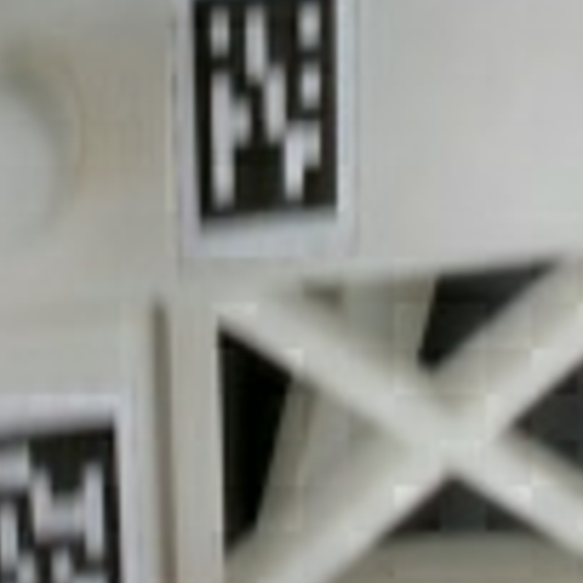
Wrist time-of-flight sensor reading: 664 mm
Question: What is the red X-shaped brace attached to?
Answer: The X-shaped brace is off-white, not red, and it joins a frame of the same pale color.

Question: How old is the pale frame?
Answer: The photo can't show that.

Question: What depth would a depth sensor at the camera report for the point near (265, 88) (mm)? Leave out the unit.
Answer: 124

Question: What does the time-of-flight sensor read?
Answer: 664 mm

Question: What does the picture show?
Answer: A blurry close-up of off-white parts with black-and-white patterned tags and an X-shaped brace over dark gaps.

